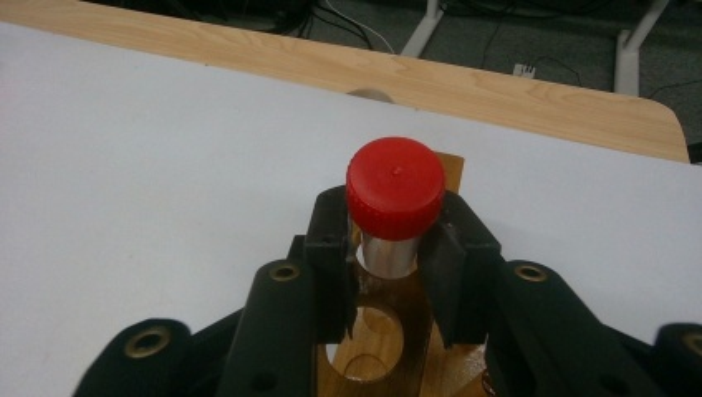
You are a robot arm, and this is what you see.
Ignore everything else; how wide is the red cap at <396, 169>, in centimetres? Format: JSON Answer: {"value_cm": 2.1}
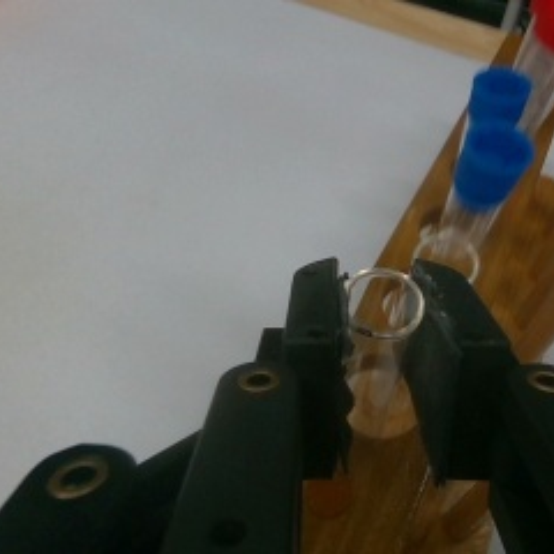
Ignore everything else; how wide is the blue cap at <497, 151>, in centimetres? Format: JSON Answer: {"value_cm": 1.5}
